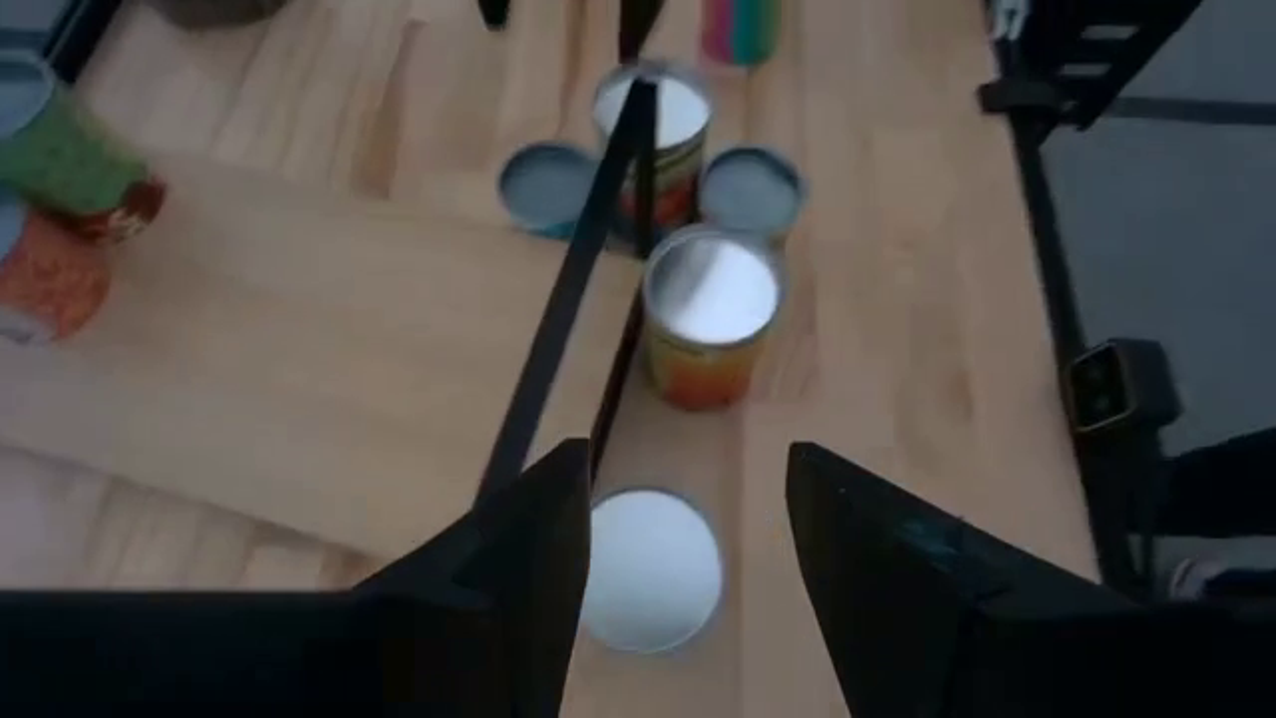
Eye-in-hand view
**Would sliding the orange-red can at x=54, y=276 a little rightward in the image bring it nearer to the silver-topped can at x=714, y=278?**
yes

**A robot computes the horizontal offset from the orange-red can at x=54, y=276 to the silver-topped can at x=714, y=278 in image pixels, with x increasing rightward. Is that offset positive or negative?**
positive

